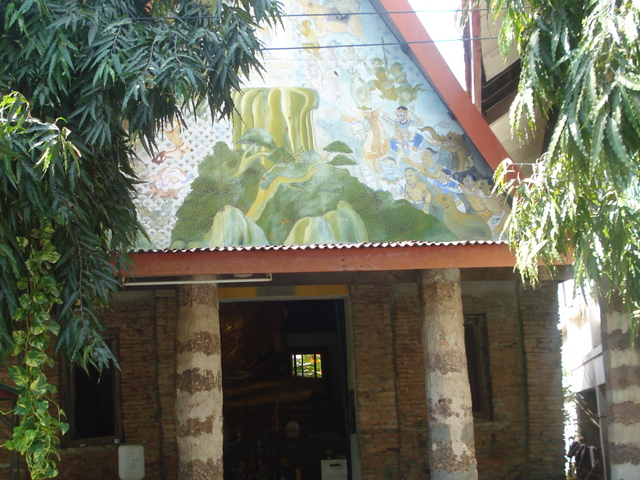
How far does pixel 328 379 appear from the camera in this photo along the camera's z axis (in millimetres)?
17109

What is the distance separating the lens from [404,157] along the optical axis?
10.3m

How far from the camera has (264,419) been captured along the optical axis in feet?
54.1

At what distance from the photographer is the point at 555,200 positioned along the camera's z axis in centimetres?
656

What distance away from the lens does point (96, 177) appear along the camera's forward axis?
730cm

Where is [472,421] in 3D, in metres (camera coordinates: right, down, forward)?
(1.65, 1.97, 9.97)

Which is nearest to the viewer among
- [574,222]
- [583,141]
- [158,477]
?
[583,141]

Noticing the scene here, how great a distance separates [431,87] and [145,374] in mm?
5373

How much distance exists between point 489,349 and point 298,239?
4571 mm

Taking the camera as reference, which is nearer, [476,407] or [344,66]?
[344,66]

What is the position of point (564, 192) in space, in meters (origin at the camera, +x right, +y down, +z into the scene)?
(1.74, -0.34, 6.51)

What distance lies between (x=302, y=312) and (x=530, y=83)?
12.1 m

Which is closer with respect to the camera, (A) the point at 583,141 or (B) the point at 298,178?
(A) the point at 583,141

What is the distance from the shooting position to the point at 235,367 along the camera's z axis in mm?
16481

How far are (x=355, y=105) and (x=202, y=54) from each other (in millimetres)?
3207

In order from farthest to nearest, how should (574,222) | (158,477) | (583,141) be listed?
(158,477), (574,222), (583,141)

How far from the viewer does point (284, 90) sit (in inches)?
404

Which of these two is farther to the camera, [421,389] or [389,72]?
[421,389]

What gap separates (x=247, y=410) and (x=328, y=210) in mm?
7469

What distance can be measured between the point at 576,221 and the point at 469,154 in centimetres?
409

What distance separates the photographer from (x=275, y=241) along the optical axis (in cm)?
980

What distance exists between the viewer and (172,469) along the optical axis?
39.2ft

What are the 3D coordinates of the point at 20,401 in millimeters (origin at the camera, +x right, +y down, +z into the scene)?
(-2281, 1231, 6814)
